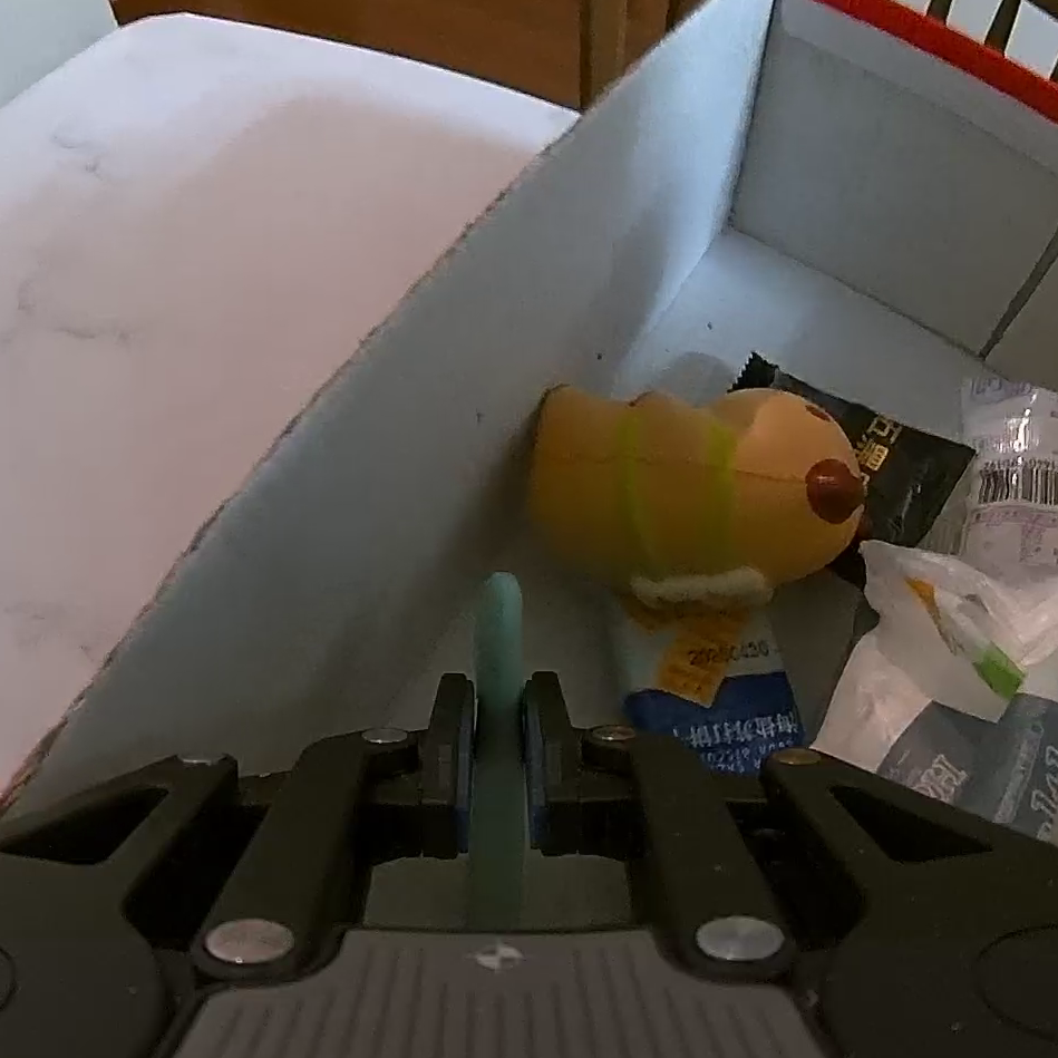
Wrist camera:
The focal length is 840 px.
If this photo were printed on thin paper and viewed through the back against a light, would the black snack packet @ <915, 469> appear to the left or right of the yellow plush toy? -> left
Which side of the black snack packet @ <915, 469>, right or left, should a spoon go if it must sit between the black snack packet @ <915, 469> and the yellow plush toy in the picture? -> left
